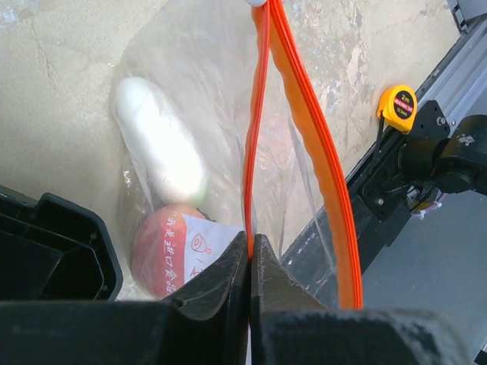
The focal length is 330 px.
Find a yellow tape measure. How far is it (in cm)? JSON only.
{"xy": [399, 103], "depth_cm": 45.3}
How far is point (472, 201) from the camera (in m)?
0.589
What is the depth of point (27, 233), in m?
0.244
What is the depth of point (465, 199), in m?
0.578
